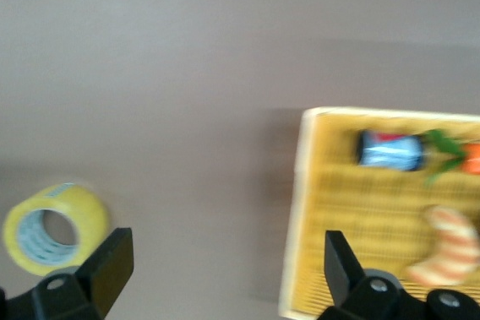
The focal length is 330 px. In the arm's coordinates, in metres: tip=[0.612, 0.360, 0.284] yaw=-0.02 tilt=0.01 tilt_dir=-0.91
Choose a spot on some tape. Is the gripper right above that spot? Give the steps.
Tape: at (33, 248)
Going straight down, the gripper lands at: (242, 137)
Gap right in the picture ≈ -0.280 m
Gap up in the picture ≈ -0.142 m
Picture right, in the arm's axes = (cos(yaw), sin(yaw)) = (cos(-0.02), sin(-0.02)) = (1.000, -0.020)
Picture up, in the arm's axes = (-sin(yaw), cos(yaw)) = (0.020, 1.000)
Move = gap right × picture right + gap up × picture up = -0.280 × (1.000, -0.020) + (-0.142) × (0.020, 1.000) = (-0.283, -0.136) m
Target = tip + move = (0.612, 0.360) + (-0.283, -0.136) = (0.329, 0.224) m
Length of the move = √((-0.283)² + (-0.136)²) = 0.314 m
Lined up (within 0.02 m)? 0.314 ≥ 0.02, so no
